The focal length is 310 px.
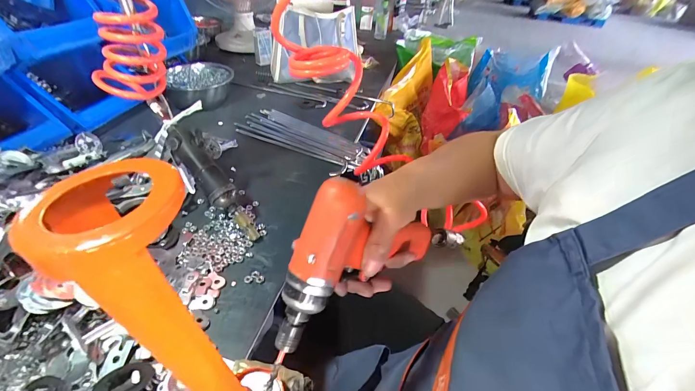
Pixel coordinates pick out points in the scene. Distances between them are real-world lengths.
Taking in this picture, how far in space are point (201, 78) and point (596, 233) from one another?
36.73 inches

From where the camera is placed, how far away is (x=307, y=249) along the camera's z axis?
0.234 m

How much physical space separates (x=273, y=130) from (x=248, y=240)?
1.139ft

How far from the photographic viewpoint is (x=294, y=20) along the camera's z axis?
0.892 meters

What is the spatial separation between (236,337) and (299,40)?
2.825ft

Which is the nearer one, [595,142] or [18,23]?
[595,142]

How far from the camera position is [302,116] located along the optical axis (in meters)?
0.840

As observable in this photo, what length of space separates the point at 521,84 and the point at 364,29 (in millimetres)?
781

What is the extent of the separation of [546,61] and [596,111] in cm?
119.0

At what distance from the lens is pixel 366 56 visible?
1.125 m

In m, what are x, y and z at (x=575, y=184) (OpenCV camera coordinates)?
(0.181, -0.009, 0.243)

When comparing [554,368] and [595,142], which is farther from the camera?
[595,142]

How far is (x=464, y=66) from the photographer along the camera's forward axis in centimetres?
116.7

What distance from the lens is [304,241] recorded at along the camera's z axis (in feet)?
0.788

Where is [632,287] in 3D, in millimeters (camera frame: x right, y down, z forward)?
(167, 54, 179)

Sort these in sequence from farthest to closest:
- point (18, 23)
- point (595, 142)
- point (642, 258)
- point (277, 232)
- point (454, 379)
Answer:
point (18, 23)
point (277, 232)
point (454, 379)
point (595, 142)
point (642, 258)

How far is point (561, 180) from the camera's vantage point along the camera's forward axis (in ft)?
0.828

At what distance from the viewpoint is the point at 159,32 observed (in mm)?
409

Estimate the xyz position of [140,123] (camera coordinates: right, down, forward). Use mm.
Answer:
(-495, -172, 729)

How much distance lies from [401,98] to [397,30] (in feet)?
2.308

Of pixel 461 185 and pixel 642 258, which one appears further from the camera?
pixel 461 185

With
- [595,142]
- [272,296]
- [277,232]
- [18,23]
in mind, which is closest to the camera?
[595,142]

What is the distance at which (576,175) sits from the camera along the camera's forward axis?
24.1 centimetres
